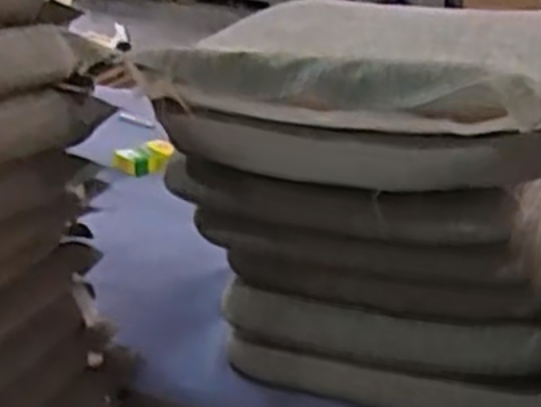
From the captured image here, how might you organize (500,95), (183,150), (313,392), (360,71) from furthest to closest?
(313,392) → (183,150) → (360,71) → (500,95)

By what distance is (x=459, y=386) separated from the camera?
42.45 inches

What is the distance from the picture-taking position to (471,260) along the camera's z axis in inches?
40.02

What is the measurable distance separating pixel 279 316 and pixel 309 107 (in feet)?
1.03

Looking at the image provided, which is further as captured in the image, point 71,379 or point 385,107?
point 71,379

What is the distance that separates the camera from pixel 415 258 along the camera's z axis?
103.8 centimetres

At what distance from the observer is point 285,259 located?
1.11 m

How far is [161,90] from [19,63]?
0.14 metres

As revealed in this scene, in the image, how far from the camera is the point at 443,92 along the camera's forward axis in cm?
87.5

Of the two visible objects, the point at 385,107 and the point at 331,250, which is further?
the point at 331,250

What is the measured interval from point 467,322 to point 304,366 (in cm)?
22.2

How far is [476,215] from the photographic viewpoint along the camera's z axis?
36.57 inches

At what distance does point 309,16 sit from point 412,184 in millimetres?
329

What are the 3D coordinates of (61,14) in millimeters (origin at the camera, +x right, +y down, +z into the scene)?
(-224, -203, 1018)

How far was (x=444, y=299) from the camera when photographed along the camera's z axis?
1.05 metres

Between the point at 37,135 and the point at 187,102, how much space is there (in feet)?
0.52

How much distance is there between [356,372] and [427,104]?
395 millimetres

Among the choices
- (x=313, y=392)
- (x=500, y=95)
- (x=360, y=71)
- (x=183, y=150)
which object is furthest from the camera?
(x=313, y=392)

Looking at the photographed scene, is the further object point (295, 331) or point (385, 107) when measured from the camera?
point (295, 331)

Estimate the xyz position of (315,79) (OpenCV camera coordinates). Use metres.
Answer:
(0.045, -0.124, 0.930)

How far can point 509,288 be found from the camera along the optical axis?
101.6cm

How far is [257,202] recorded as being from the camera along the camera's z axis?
1.04m

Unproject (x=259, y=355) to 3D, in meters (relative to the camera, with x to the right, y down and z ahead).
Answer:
(-0.015, 0.197, 1.179)
